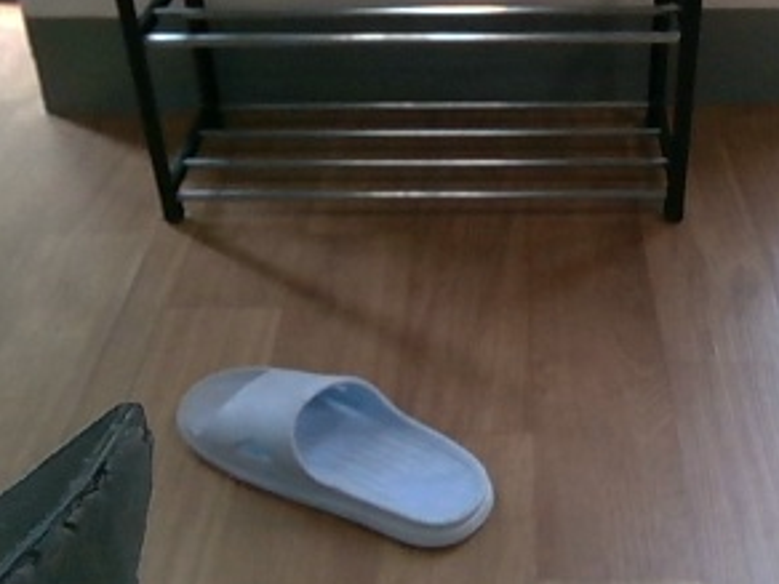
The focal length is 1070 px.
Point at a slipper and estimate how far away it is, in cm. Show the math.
Position in the image: (326, 444)
Edges: (317, 504), (364, 382)
Size in pixels = sqrt((364 - 317)^2 + (504 - 382)^2) = 131 px
Actual size ≈ 9.2 cm
Depth = focal length * actual size / size in pixels = 1070 * 9.2 / 131 = 75.1 cm
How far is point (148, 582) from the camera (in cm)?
68.9
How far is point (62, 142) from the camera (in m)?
1.15
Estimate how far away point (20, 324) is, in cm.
89.5
